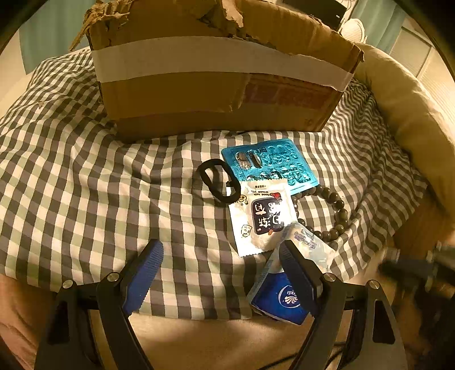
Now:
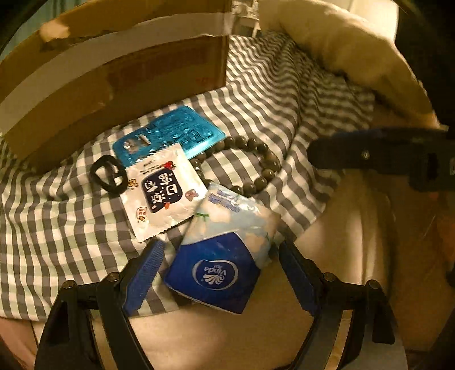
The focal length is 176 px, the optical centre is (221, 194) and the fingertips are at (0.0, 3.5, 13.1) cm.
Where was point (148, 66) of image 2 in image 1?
[281, 93]
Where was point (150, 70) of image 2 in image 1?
[280, 97]
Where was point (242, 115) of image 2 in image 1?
[329, 166]
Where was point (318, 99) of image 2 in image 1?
[385, 171]
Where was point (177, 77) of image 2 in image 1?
[294, 112]
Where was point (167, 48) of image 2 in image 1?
[302, 85]
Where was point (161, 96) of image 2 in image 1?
[274, 121]
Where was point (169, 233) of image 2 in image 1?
[264, 255]
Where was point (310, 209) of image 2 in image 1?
[356, 265]
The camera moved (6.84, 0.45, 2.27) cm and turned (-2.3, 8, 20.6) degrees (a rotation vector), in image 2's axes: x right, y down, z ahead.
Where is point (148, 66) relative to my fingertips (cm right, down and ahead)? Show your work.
Match in image 1: (281, 93)
Lens distortion: too large to triangulate
Depth by eye: about 12.3 cm
Right of the camera: about -6.9 cm
Down from the camera: about -12.2 cm
Offset = (right, down, depth) - fingertips = (-6.9, -12.2, 12.3) - (0.0, 3.5, 13.1) = (-6.9, -15.7, -0.8) cm
Between the fingers? no
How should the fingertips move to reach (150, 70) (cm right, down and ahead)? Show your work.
Match in image 1: (280, 97)
Lens distortion: too large to triangulate
Depth by eye: about 12.9 cm
Right of the camera: about -6.8 cm
Down from the camera: about -12.1 cm
Offset = (right, down, depth) - fingertips = (-6.8, -12.1, 12.9) - (0.0, 3.5, 13.1) = (-6.8, -15.6, -0.2) cm
Between the fingers? no
